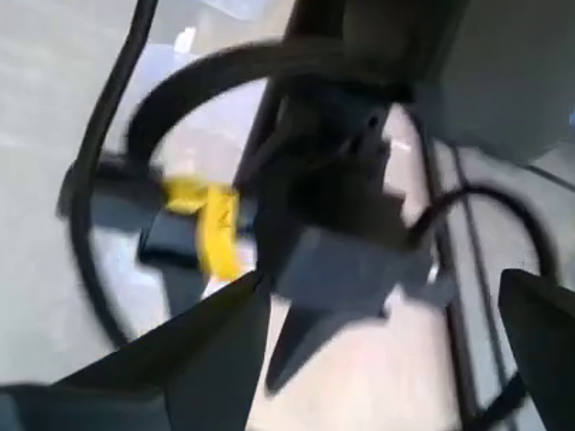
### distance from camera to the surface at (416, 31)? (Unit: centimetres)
The surface at (416, 31) sits about 13.3 cm away.

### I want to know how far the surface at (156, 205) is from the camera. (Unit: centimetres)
Maybe 18.7 cm.

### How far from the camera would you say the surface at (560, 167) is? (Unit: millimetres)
It's 2889 mm away.

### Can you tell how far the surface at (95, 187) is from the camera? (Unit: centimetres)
Its depth is about 18.3 cm.

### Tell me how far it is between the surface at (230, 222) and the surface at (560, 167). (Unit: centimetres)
Approximately 328.4 cm.

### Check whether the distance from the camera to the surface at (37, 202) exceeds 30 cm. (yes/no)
yes

